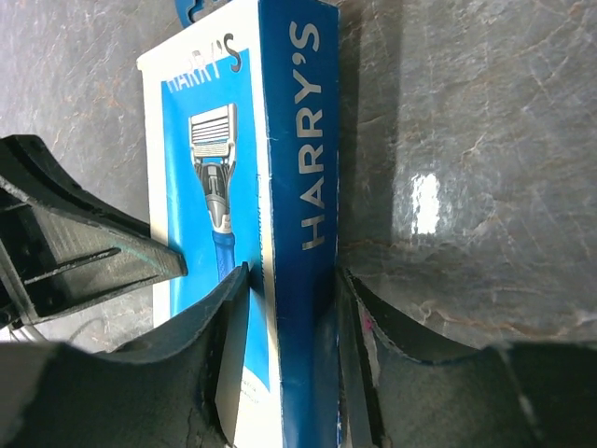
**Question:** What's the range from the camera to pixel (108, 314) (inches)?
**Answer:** I'd estimate 13.8 in.

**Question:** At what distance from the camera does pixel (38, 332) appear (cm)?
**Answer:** Maybe 55.2 cm.

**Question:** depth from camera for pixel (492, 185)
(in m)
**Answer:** Approximately 0.117 m.

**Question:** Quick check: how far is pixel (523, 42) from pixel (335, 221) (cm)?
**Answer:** 8.4 cm or so.

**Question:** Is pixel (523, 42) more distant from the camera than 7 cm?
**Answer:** yes

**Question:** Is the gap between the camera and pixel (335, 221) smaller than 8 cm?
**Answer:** no

